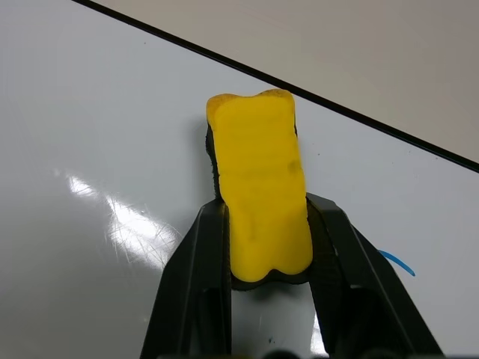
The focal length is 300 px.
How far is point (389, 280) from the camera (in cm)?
6.5
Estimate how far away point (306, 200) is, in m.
0.095
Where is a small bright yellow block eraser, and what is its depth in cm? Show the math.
Position in the image: (262, 176)
Edge pixels: (248, 97), (272, 268)
Apparent size = sqrt((272 - 248)^2 + (268 - 97)^2) = 173 px
True size ≈ 5.9 cm
Distance = focal length * true size / apparent size = 300 * 5.9 / 173 = 10.2 cm
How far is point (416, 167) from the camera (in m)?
0.123
